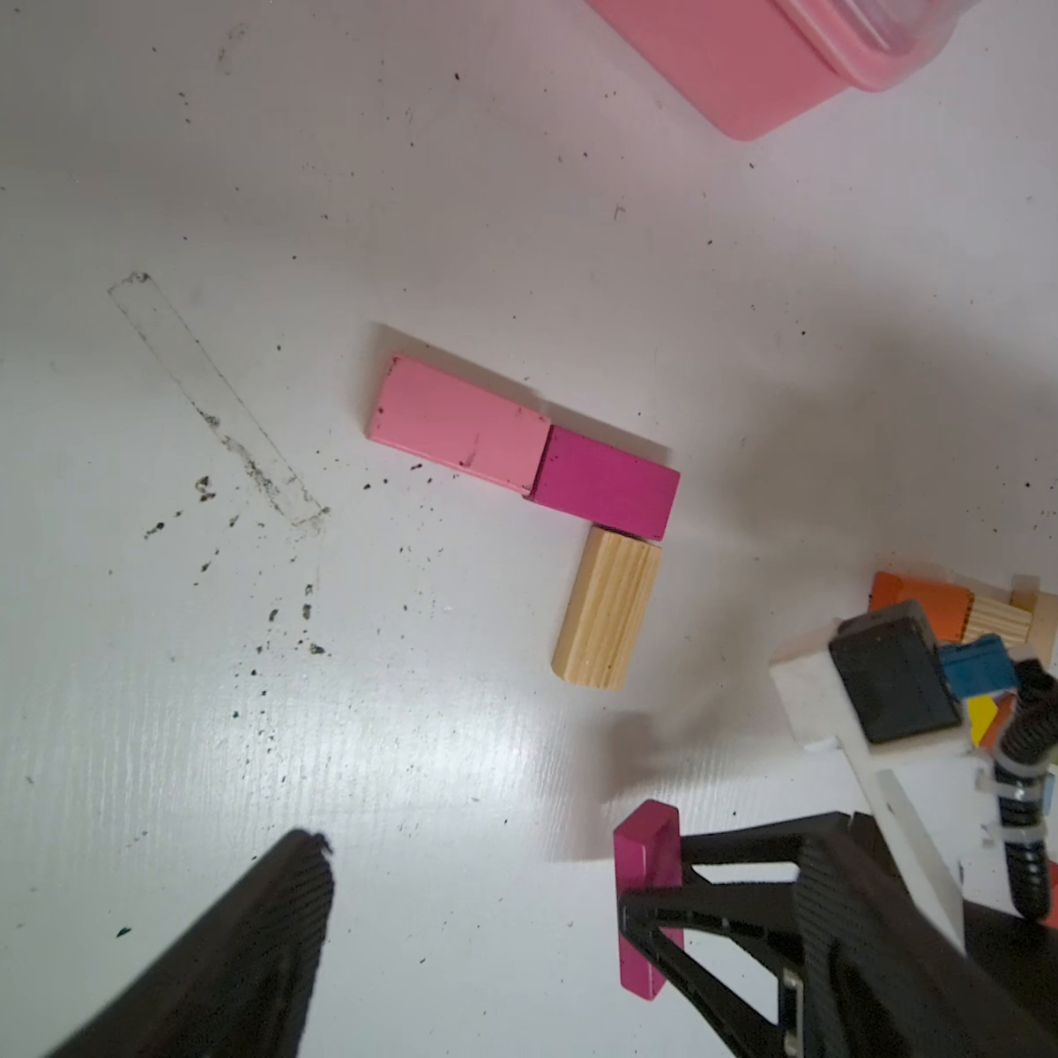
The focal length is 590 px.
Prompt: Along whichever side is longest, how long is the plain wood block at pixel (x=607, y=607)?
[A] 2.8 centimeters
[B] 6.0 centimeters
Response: B

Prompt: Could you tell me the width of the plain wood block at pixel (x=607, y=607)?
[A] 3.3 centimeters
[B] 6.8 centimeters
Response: A

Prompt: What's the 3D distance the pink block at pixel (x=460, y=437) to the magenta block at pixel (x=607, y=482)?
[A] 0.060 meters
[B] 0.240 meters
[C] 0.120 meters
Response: A

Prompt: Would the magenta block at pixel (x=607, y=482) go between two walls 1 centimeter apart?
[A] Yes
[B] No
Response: B

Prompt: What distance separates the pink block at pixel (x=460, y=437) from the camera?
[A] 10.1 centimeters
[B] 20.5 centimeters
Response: B

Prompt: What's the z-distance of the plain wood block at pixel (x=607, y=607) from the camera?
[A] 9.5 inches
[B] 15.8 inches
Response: A

